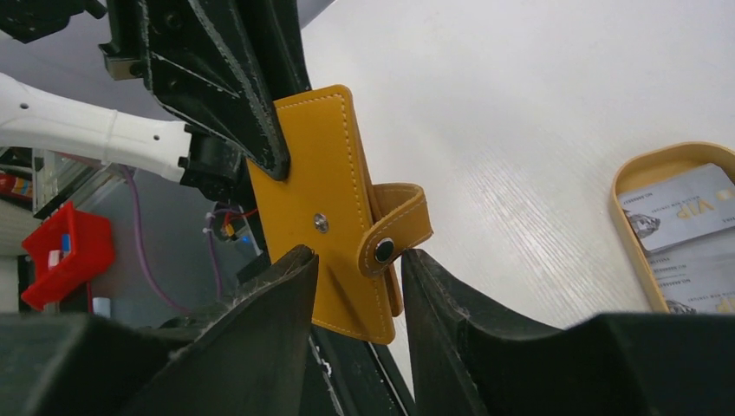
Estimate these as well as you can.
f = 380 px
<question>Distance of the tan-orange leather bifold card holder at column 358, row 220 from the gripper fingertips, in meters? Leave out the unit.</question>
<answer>0.015</answer>
